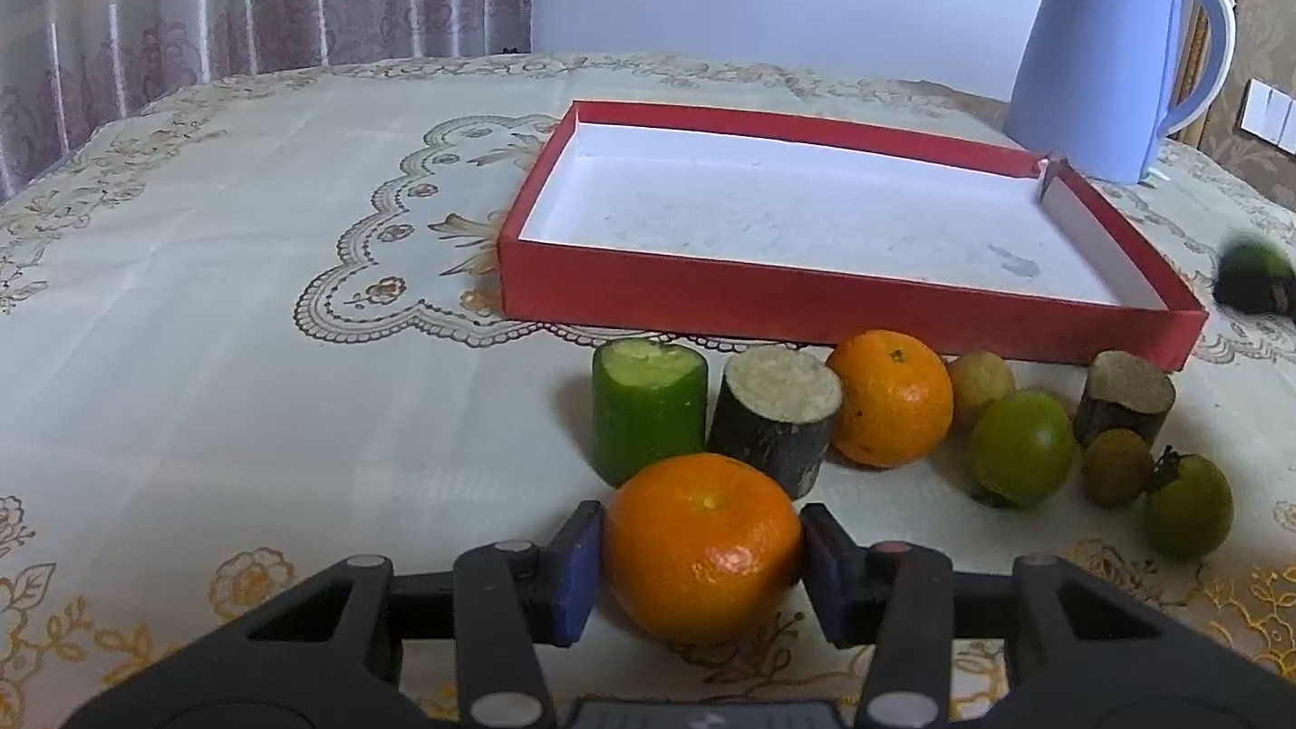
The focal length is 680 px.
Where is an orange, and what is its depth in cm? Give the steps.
Location: (705, 545)
Edge pixels: (604, 549), (799, 549)
Size in pixels = 799 - 604 = 195 px
True size ≈ 4.0 cm
Depth = focal length × true size / size in pixels = 680 × 4.0 / 195 = 13.9 cm
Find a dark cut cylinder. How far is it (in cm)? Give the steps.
Location: (776, 427)
Edge pixels: (715, 404), (832, 435)
Size in pixels = √((832 - 715)² + (435 - 404)²) = 121 px
True size ≈ 3.3 cm
Depth = focal length × true size / size in pixels = 680 × 3.3 / 121 = 18.5 cm
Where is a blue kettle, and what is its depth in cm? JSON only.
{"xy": [1102, 51], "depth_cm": 48.3}
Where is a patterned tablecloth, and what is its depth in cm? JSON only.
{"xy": [227, 286], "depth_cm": 25.2}
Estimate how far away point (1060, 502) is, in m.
0.20
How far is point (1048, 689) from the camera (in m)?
0.06
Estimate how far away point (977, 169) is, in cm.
40.9
